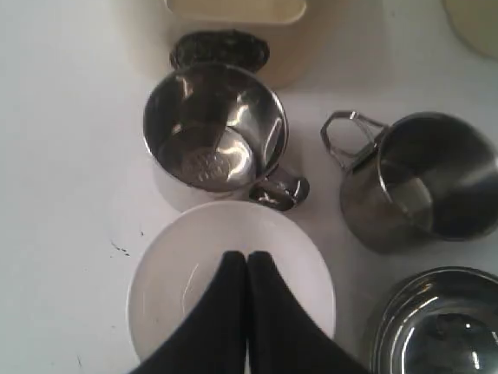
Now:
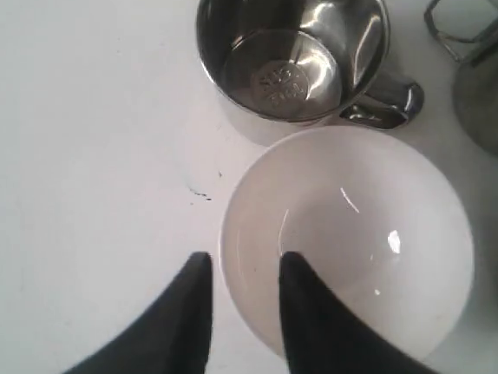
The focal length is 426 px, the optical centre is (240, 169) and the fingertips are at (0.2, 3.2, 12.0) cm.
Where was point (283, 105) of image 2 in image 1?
[206, 182]
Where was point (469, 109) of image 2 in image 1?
[349, 206]
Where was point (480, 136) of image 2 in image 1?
[356, 229]
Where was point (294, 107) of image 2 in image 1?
[215, 185]
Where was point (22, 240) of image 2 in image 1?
out of view
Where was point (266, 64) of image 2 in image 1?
[197, 149]
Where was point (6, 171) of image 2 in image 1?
out of view
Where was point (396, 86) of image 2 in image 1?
[290, 177]
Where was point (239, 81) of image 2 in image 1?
[172, 158]
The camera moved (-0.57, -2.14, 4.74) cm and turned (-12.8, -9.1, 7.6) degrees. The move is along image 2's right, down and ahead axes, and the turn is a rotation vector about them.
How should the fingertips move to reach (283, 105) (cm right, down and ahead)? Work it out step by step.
In image 1: (206, 182)
Lens distortion: small
Corrected for the turn = (206, 182) rotated by (12.8, 9.1, -7.6) degrees = (270, 86)
Disparity in y = 86 - 105 = -19 px
Pixels from centre = 86 - 169 = -83 px
Depth = (focal length * move down - pixels from centre * move ahead) / disparity = (426 * (-2.14) - (-83) * 4.74) / (-19) = (-911.64 - (-393.42)) / (-19) = -518.22 / (-19) = 27.3 cm
Right of the camera = (x - centre x) * depth / focal length = (283 - 240) * 27.3 / 426 = 2.8 cm
Down from the camera = (y - centre y) * depth / focal length = (105 - 169) * 27.3 / 426 = -4.1 cm
From the fingertips = (right, down, depth) - fingertips = (2.8, -4.1, 27.3) - (0.2, 3.2, 12.0) = (2.6, -7.3, 15.3) cm
If I closed now, would that point be between the fingertips? no
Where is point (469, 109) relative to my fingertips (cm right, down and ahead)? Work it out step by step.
In image 1: (349, 206)
Lens distortion: small
Corrected for the turn = (349, 206) rotated by (12.8, 9.1, -7.6) degrees = (424, 89)
Disparity in x = 424 - 469 = -45 px
Pixels from centre = 424 - 240 = 184 px
Depth = (focal length * move right - pixels from centre * move ahead) / disparity = (426 * (-0.57) - 184 * 4.74) / (-45) = (-242.82 - 872.16) / (-45) = -1114.98 / (-45) = 24.8 cm
Right of the camera ≈ 13.1 cm
Down from the camera ≈ -3.4 cm
From the fingertips = (right, down, depth) - fingertips = (13.1, -3.4, 24.8) - (0.2, 3.2, 12.0) = (12.9, -6.6, 12.8) cm
If I closed now, would that point be between the fingertips? no
